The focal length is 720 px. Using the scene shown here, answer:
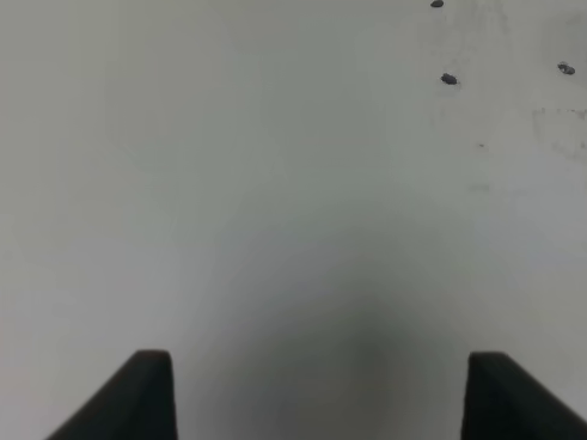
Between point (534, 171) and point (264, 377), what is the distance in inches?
7.11

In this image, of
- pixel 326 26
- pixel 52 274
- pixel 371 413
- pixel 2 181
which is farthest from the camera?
pixel 326 26

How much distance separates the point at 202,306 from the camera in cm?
34.1

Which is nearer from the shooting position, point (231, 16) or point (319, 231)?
point (319, 231)

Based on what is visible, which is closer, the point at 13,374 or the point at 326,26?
the point at 13,374

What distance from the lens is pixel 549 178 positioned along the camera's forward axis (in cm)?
38.2

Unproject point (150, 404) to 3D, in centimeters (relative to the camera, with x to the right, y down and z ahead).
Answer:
(-2.0, 2.6, 10.2)

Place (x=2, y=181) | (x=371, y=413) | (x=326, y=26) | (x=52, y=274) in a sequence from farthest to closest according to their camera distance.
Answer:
(x=326, y=26) → (x=2, y=181) → (x=52, y=274) → (x=371, y=413)

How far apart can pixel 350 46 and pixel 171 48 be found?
105 millimetres

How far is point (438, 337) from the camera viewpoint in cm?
33.7

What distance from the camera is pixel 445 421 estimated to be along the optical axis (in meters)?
0.318

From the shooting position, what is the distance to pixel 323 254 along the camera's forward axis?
0.356 metres

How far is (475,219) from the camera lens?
369 millimetres

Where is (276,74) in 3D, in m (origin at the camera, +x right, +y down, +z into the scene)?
(-0.010, -0.083, 0.412)

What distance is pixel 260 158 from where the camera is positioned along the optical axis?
15.08 inches

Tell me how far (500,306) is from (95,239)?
0.198 meters

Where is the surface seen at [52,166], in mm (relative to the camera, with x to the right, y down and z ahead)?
(-124, -27, 376)

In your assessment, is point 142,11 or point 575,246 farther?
point 142,11

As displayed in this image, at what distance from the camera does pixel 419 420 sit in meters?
0.318

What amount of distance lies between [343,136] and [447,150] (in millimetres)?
57

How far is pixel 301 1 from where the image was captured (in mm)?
443

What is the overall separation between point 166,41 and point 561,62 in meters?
0.231

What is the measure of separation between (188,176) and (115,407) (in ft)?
0.929
